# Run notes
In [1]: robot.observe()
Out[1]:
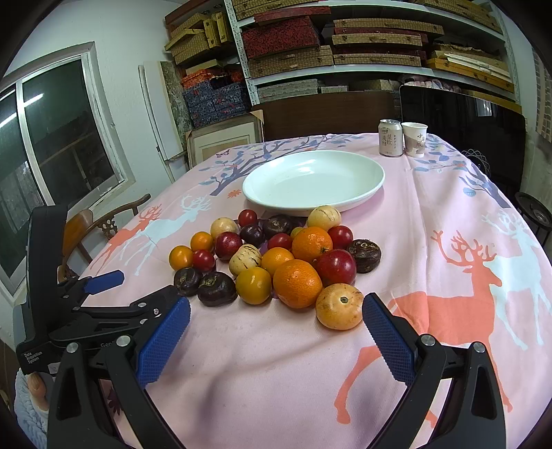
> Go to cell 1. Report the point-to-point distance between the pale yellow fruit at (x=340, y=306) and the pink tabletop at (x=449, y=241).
17.8cm
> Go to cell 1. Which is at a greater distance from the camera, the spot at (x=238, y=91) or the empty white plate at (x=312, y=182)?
the spot at (x=238, y=91)
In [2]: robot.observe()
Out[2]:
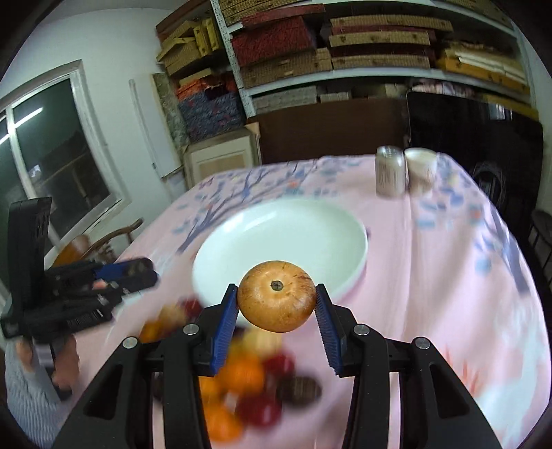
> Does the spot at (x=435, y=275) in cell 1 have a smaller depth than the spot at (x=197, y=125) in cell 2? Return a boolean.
true
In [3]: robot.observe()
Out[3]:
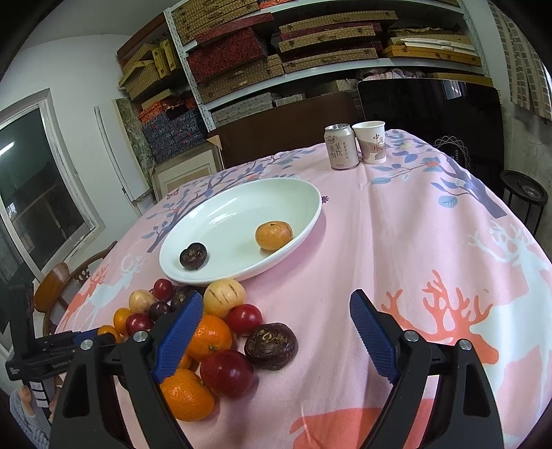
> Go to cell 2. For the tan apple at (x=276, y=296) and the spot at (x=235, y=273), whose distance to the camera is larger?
the spot at (x=235, y=273)
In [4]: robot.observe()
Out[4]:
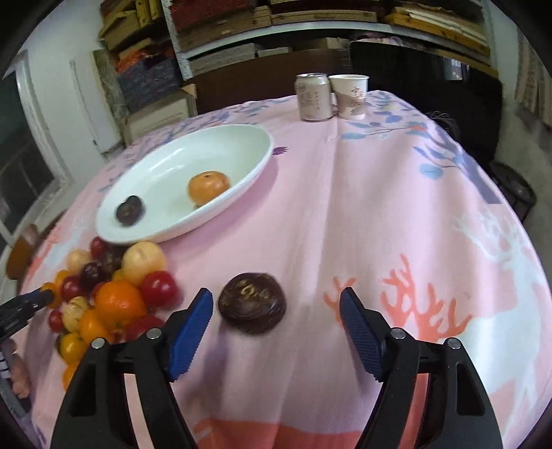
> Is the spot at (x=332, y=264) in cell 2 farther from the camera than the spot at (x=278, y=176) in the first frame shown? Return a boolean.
false
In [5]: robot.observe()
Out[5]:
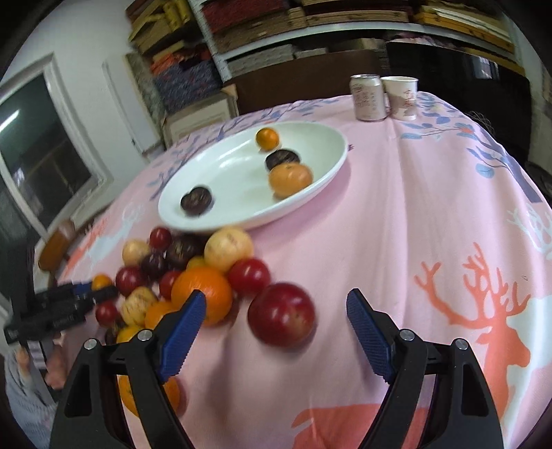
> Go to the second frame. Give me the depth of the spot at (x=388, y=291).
23.0cm
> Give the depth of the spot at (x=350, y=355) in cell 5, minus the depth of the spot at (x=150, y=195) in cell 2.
-119.2cm
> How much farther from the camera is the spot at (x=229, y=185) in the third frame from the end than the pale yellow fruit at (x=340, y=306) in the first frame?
38.2cm
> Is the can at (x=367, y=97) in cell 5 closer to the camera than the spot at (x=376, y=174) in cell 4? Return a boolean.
false
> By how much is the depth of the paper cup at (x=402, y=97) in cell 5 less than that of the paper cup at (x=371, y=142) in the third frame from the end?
9.5cm
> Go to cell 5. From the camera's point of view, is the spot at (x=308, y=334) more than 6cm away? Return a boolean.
true
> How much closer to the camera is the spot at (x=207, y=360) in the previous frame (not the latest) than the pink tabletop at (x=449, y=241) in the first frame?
9.0cm
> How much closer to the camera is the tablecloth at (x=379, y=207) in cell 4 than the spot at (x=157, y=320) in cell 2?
8.1cm
